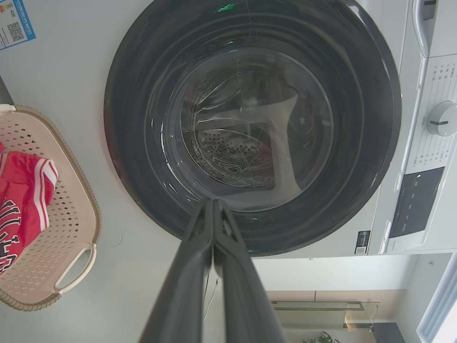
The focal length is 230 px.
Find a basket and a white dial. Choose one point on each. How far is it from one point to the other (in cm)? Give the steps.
Basket: pixel (26, 288), depth ~ 37.2 cm
White dial: pixel (447, 116), depth ~ 34.1 cm
Gap in the image plane ~ 72.9 cm
Depth gap = 37.2 - 34.1 = 3.1 cm
Distance = sqrt(gap in the image plane**2 + depth gap**2) = sqrt(72.9**2 + 3.1**2) = 73.0 cm
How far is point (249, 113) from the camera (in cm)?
41.5
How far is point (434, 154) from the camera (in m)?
0.385
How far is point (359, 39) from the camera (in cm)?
29.3
